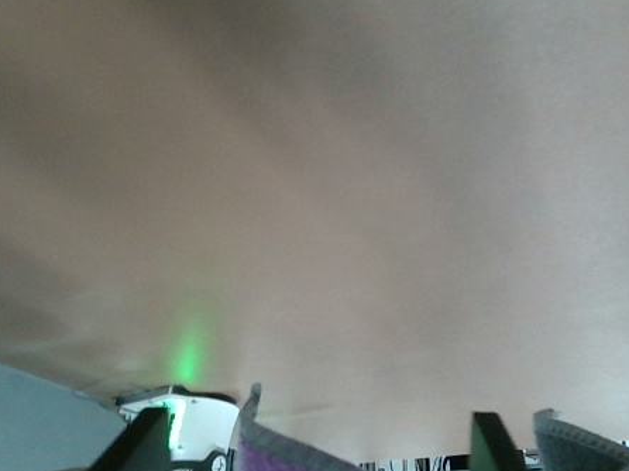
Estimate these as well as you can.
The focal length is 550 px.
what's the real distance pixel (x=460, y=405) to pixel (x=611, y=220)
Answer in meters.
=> 0.630 meters
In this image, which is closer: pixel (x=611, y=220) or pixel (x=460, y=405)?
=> Pixel (x=611, y=220)
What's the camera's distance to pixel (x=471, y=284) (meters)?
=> 0.610 meters
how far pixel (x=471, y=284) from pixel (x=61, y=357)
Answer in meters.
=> 0.613 meters
